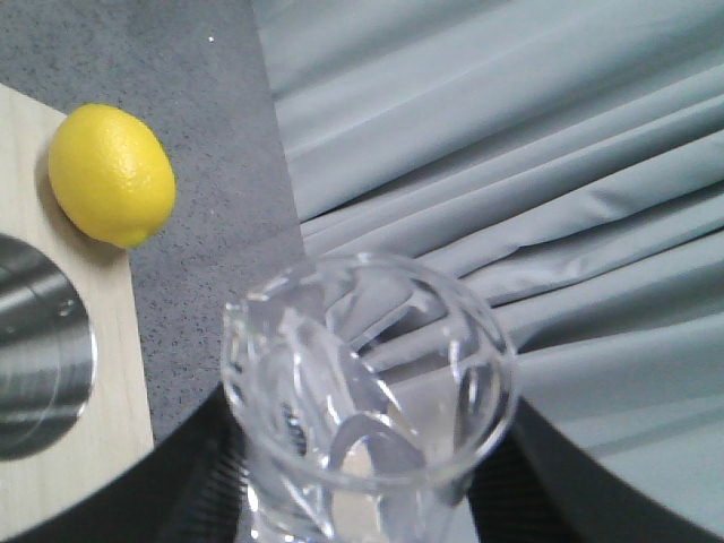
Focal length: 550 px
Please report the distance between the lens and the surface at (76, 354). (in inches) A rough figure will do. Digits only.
5
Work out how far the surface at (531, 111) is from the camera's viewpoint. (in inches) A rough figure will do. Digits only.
26
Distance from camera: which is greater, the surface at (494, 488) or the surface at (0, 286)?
surface at (0, 286)
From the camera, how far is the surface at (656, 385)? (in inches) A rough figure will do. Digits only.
21
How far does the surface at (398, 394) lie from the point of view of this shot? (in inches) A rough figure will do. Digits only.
5
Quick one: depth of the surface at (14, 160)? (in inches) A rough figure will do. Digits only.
12
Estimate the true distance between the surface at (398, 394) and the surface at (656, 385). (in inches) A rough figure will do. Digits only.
20
